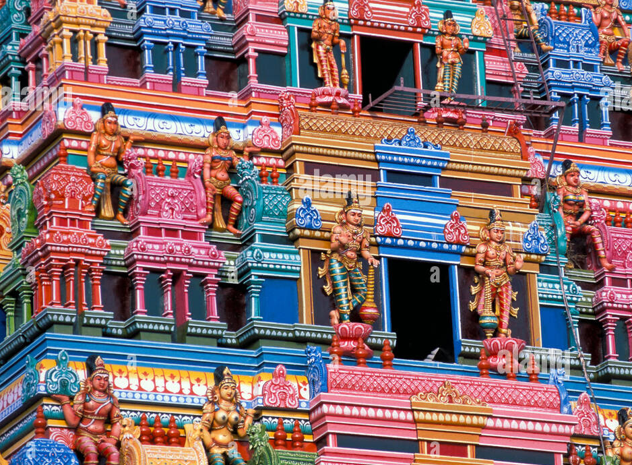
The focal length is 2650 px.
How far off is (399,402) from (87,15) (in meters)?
8.04

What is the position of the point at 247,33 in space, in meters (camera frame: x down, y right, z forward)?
(-3.25, -1.12, 43.27)

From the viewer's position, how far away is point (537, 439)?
41.9 m

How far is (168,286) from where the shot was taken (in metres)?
41.1

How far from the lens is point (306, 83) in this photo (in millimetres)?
43522

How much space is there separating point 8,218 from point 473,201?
300 inches

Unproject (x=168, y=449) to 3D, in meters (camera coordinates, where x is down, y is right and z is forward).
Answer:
(3.22, -2.20, 39.41)

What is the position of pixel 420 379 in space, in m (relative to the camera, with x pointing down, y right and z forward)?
(2.28, 1.62, 41.31)

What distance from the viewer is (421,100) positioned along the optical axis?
44.3m

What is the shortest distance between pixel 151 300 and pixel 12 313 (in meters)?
2.30

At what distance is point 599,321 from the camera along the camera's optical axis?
44163 millimetres

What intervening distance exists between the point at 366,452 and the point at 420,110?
6.59 meters

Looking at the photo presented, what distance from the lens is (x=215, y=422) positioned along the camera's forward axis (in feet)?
131

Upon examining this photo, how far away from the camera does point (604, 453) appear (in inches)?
1684

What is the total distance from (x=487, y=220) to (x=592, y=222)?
2137mm

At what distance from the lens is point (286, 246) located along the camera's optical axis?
4197cm

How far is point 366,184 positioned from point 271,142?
1708mm

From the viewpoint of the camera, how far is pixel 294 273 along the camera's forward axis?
41.9 metres
